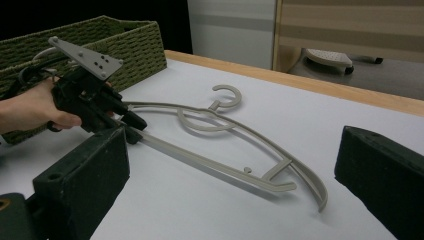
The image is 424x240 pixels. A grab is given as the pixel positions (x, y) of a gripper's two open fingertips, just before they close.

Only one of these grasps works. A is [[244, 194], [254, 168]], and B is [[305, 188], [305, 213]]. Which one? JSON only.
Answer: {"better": "A", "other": "misses"}

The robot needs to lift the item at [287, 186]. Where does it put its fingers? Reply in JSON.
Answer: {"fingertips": [[249, 192], [257, 174]]}

